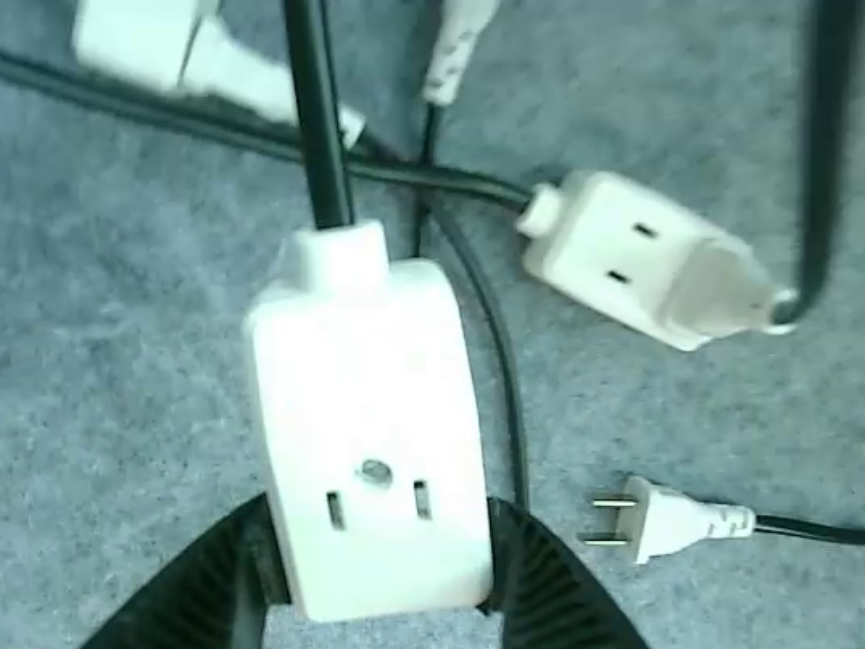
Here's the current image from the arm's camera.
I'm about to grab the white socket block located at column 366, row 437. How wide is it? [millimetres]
31 millimetres

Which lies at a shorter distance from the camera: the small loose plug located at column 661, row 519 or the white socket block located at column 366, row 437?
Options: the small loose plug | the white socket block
the white socket block

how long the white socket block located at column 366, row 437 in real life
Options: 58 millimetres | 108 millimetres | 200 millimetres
58 millimetres

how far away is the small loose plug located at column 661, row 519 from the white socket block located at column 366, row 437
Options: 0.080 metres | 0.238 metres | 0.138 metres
0.138 metres

